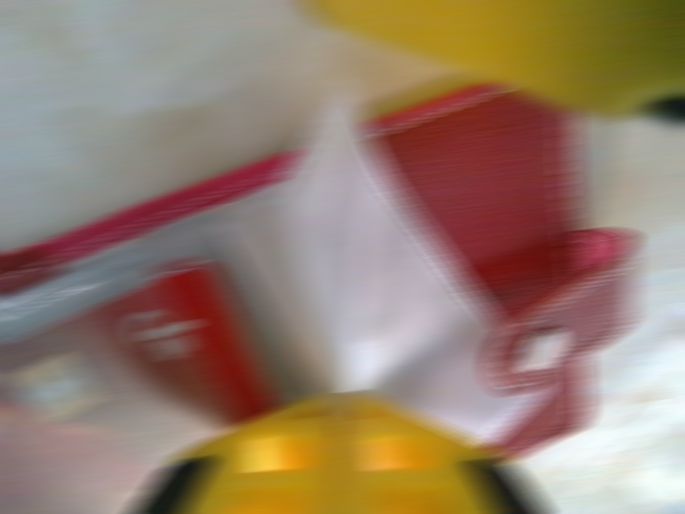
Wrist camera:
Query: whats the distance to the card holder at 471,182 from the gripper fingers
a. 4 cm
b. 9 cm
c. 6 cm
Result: c
